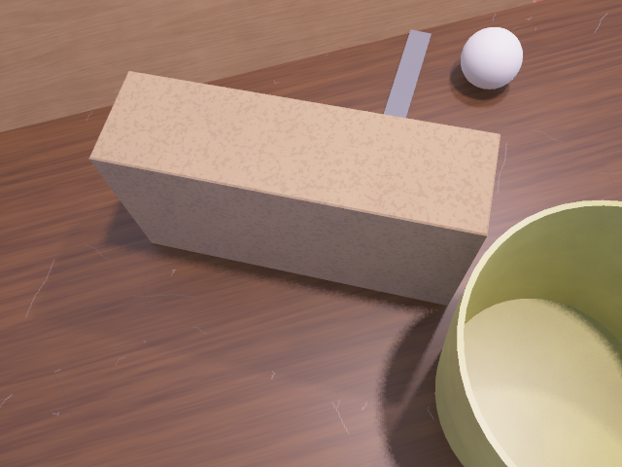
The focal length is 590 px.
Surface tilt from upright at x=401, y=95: 90°
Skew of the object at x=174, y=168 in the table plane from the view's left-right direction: 14°
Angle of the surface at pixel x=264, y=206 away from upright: 0°
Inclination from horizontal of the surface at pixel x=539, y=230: 88°
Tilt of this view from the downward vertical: 24°
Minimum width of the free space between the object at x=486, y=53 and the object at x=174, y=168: 9.7 centimetres
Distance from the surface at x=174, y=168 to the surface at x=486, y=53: 22.0 centimetres
